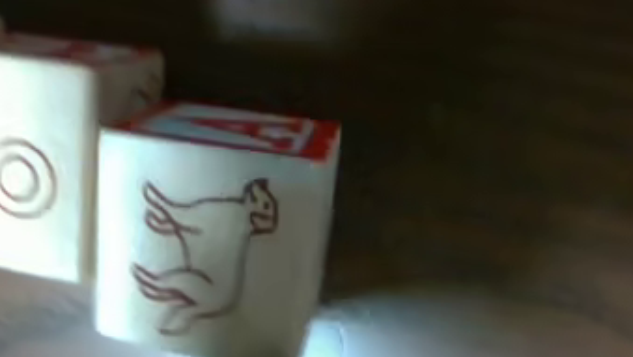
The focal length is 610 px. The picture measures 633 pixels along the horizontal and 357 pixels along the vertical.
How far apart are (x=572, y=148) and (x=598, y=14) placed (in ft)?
0.07

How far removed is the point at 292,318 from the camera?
7.8 cm

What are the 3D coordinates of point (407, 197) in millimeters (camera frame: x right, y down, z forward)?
(15, 3, 103)

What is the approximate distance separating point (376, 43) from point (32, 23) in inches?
2.35

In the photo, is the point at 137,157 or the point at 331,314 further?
the point at 331,314

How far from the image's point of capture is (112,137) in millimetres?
74

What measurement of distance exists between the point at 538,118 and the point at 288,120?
39 mm

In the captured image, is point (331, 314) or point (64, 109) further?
point (331, 314)

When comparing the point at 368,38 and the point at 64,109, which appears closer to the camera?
the point at 64,109

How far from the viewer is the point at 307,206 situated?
7.5 centimetres

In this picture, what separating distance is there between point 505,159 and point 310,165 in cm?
4.0

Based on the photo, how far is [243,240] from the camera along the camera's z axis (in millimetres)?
75

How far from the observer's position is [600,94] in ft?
0.32

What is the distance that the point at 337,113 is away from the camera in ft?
0.33

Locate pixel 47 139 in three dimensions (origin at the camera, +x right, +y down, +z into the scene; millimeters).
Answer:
(-35, -5, 76)

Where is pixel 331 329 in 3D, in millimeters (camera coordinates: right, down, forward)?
(2, 27, 111)

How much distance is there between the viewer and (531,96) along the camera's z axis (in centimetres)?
9.7

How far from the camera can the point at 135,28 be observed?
10.1 cm

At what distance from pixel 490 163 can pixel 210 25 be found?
5.1 centimetres

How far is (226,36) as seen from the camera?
99 millimetres

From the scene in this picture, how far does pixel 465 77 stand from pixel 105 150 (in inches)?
2.20
